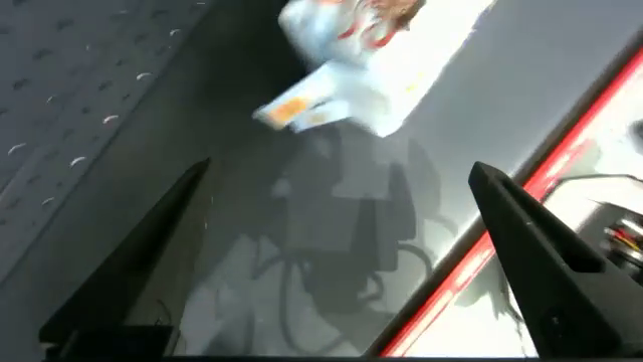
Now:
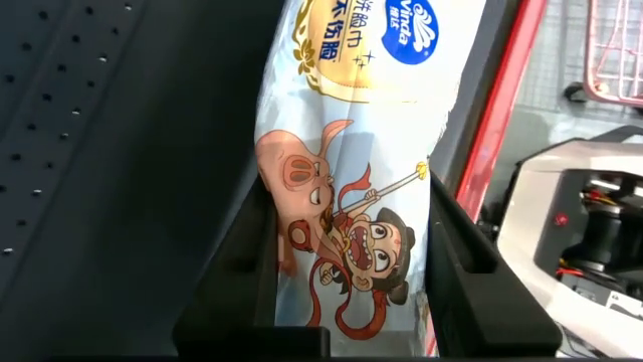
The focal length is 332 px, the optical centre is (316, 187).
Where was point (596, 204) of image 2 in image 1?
[617, 243]
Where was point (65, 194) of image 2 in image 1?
[166, 83]
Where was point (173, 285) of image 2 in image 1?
[241, 190]
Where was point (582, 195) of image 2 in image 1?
[606, 230]
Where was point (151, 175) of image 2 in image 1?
[244, 89]
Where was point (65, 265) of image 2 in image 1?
[152, 145]
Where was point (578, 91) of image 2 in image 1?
out of view
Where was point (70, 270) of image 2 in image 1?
[156, 151]
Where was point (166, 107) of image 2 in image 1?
[274, 29]
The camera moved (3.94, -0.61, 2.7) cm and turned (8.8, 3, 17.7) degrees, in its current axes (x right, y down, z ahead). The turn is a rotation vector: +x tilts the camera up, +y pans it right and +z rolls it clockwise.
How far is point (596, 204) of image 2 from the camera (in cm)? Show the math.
In image 1: (617, 243)
Lens distortion: small
Without the rotation = (617, 243) rotated by (-8.8, -3, -17.7) degrees = (602, 202)
Disparity in x = 602 − 596 = 6 px, too small to triangulate
Estimated depth ≈ 80.1 cm
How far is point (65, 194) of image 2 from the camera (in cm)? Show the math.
In image 1: (166, 83)
Lens distortion: small
Without the rotation = (166, 83) rotated by (-8.8, -3, -17.7) degrees = (132, 187)
Disparity in x = 132 − 65 = 67 px
Pixels from centre = 132 − 316 = -184 px
Depth = (focal length × move right − pixels from centre × move ahead) / disparity = (332 × 3.94 − (-184) × 2.7) / 67 = (1308.08 − (-496.8)) / 67 = 1804.88 / 67 = 26.9 cm
